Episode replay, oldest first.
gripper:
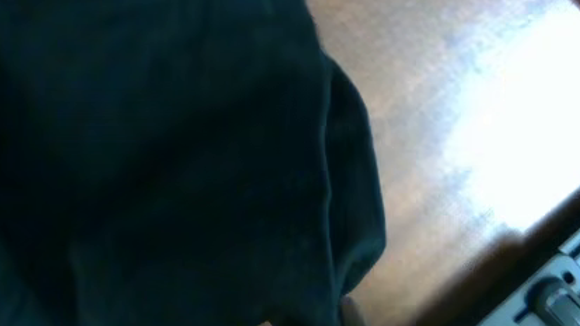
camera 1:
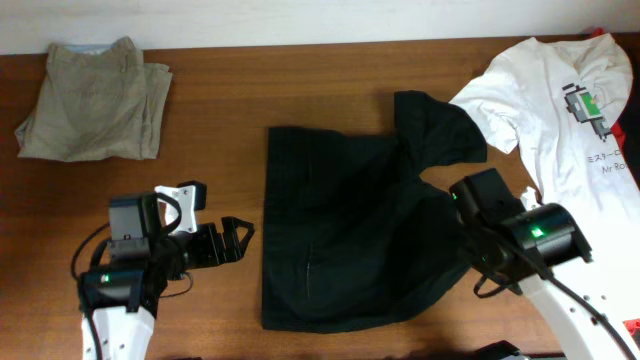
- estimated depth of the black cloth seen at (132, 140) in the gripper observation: 10.3 inches.
